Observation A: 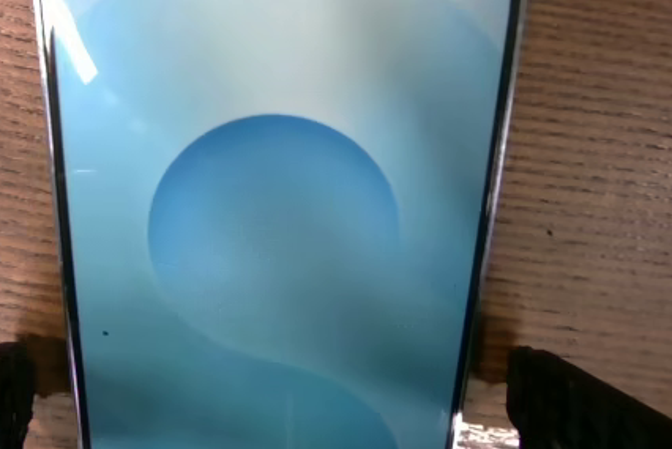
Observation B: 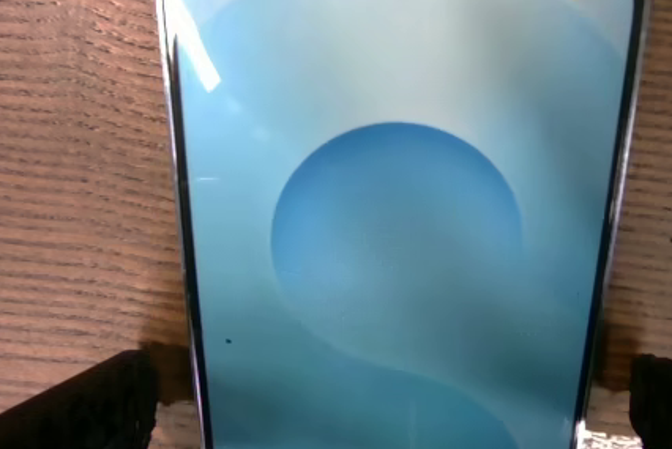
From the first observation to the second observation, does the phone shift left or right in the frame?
Right.
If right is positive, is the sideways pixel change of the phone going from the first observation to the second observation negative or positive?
Positive.
